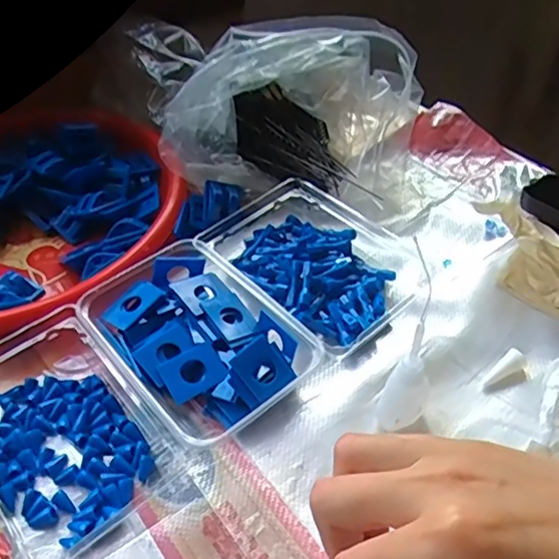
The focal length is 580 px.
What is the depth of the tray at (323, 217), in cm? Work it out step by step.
Endpoints: (249, 202), (389, 322)
Physical size ≈ 15.3 cm
Size in the image = √((389 - 249)² + (322 - 202)²) = 184 px
Distance from the camera = focal length × physical size / size in the image = 580 × 15.3 / 184 = 48.2 cm
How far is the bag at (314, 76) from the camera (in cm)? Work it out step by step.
Endpoints: (135, 59), (422, 91)
Physical size ≈ 27.7 cm
Size in the image = √((422 - 135)² + (91 - 59)²) = 289 px
Distance from the camera = focal length × physical size / size in the image = 580 × 27.7 / 289 = 55.6 cm
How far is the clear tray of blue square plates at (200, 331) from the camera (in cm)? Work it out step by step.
Endpoints: (129, 268), (264, 413)
Physical size ≈ 14.4 cm
Size in the image = √((264 - 129)² + (413 - 268)²) = 198 px
Distance from the camera = focal length × physical size / size in the image = 580 × 14.4 / 198 = 42.2 cm
